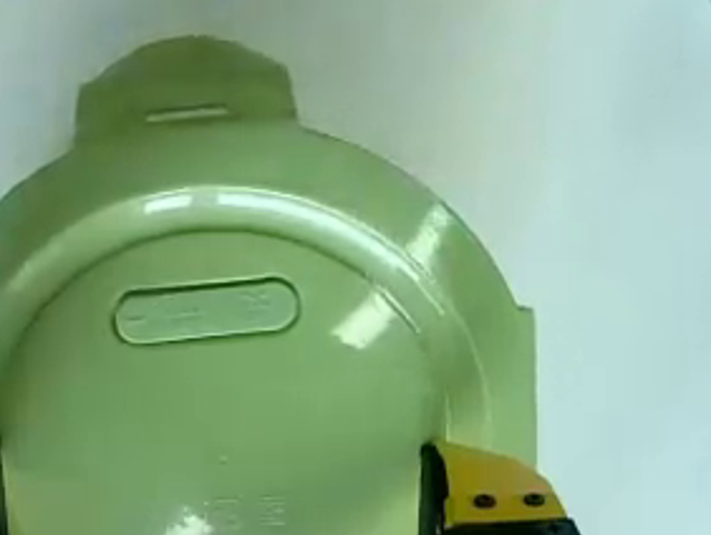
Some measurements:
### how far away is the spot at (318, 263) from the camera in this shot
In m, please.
0.127 m

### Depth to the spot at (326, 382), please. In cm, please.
12.8 cm

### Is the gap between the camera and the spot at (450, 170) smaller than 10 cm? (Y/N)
N

